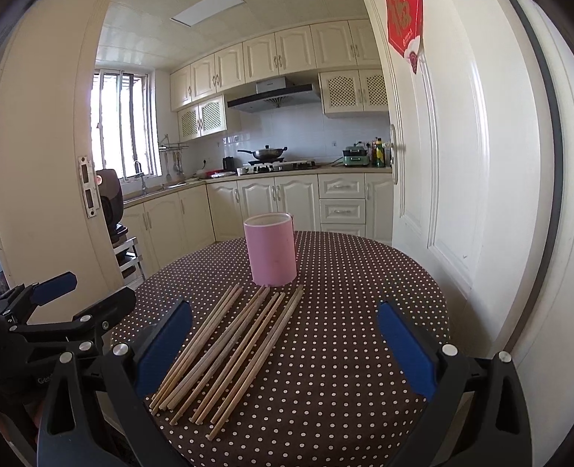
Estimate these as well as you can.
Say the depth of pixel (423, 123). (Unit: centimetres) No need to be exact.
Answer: 50
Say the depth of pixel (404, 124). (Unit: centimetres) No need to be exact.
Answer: 68
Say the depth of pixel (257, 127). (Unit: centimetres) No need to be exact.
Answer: 239
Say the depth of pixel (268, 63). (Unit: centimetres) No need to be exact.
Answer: 177
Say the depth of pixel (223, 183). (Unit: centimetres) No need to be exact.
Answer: 219
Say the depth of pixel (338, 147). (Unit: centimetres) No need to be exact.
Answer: 219
